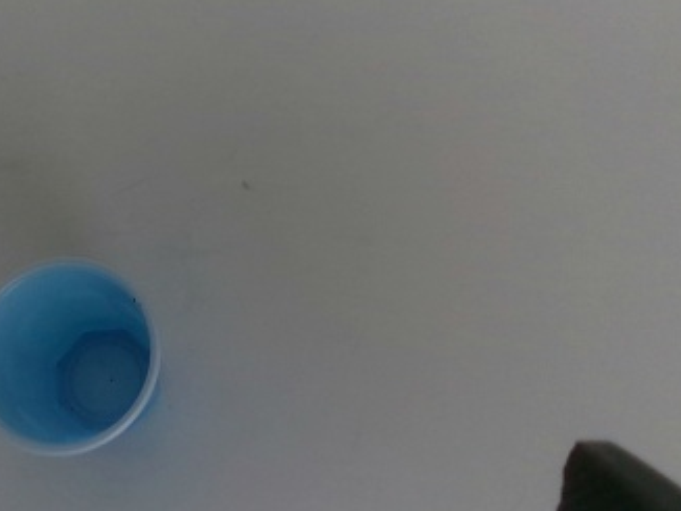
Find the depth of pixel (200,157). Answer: 17.5 in
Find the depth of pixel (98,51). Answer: 18.0 in
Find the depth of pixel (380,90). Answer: 17.9 in
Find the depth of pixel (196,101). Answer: 17.8 in
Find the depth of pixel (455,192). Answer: 17.4 in
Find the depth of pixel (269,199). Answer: 17.3 in
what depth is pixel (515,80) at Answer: 18.0 in
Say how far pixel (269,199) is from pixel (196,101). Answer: 2.4 in
